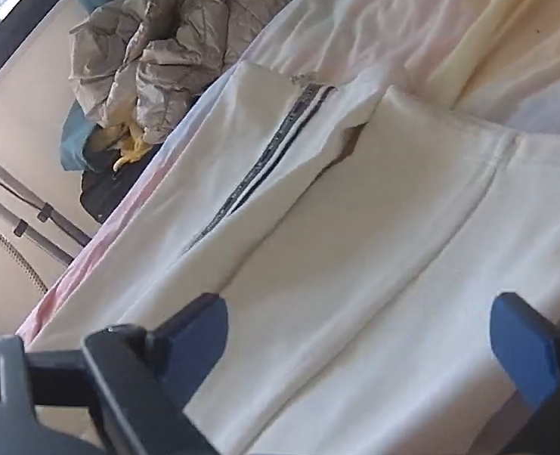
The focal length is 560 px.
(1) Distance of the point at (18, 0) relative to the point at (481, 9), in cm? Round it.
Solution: 160
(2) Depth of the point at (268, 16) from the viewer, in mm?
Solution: 1112
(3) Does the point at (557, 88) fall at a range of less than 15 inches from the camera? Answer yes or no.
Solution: Yes
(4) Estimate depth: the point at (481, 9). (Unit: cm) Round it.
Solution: 40
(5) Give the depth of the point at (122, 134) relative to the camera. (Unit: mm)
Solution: 1456
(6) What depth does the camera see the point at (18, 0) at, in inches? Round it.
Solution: 61
